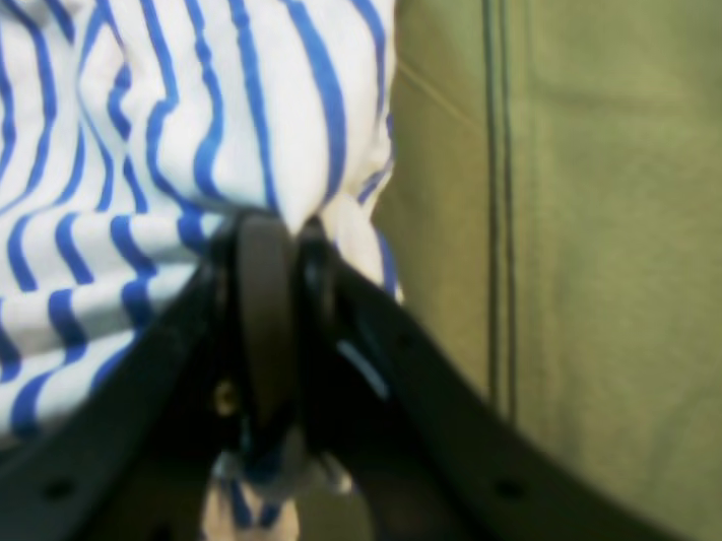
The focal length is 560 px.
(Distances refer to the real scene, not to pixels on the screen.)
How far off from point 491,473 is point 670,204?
191mm

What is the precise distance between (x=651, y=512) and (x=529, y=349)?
6.1cm

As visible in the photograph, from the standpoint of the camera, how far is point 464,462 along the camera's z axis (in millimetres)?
64

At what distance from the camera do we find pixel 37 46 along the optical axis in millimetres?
201

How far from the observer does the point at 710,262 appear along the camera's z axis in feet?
0.702

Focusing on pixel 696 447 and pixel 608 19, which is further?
pixel 608 19

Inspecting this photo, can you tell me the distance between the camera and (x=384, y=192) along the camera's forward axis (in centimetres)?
21.4

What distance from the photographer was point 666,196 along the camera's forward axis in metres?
0.221

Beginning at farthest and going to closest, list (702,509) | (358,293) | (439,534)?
1. (702,509)
2. (358,293)
3. (439,534)

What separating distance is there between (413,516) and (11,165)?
0.609 ft

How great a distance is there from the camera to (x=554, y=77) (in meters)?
0.236

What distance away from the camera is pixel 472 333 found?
0.198 m

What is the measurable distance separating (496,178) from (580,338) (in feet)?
0.215

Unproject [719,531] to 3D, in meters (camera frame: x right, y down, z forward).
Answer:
(0.110, 0.081, 0.183)

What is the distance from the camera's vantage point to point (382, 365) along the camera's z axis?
0.264ft

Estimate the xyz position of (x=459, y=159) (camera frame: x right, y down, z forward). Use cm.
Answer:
(3.6, -4.2, 22.1)

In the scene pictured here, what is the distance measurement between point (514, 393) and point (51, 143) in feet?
0.596

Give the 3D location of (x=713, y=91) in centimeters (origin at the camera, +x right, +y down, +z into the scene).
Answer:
(13.4, -6.8, 23.7)

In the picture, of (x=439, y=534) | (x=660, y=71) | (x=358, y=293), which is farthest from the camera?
(x=660, y=71)

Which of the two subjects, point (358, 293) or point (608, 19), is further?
point (608, 19)

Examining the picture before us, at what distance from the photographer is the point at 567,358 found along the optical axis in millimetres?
198

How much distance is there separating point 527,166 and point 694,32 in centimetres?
9.3

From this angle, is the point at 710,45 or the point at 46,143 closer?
the point at 46,143
